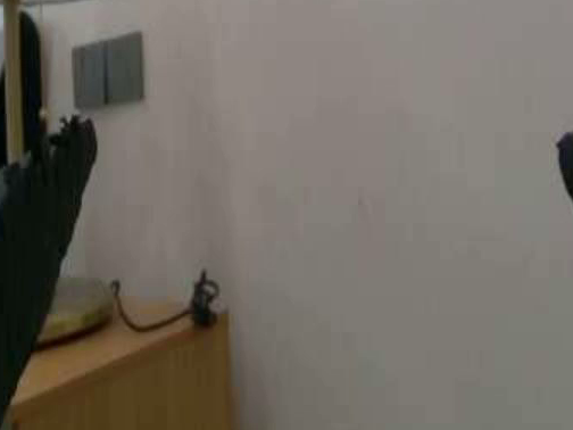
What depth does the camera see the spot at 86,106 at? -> 1.025 metres.
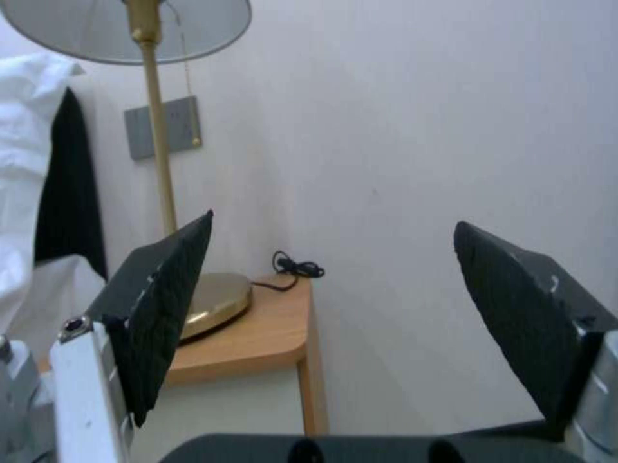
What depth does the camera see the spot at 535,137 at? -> 0.718 metres.
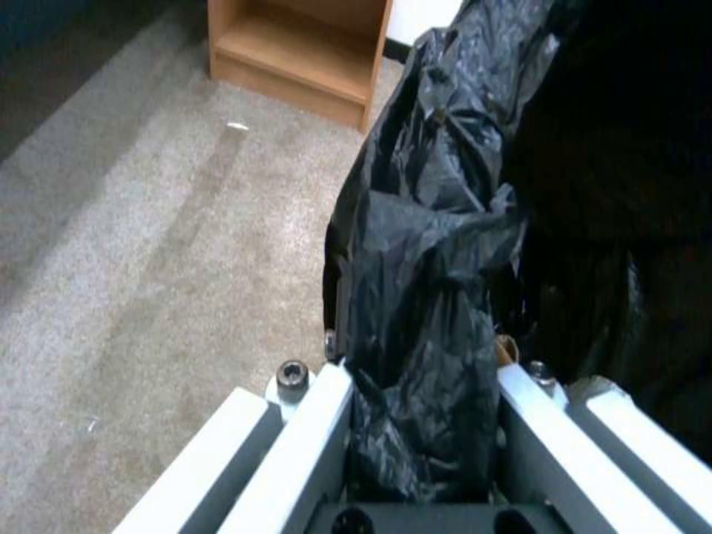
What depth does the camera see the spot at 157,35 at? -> 0.946 metres.
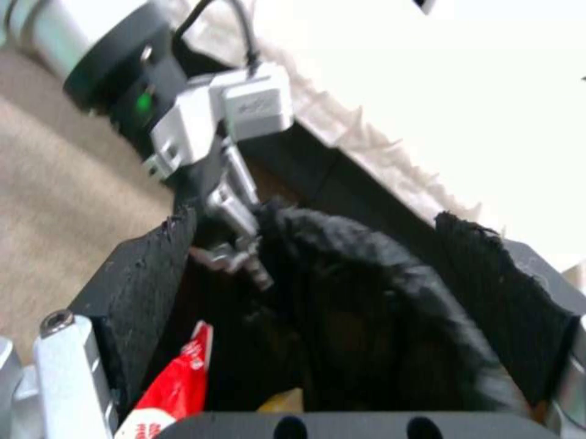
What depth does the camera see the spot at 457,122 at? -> 0.577 metres.
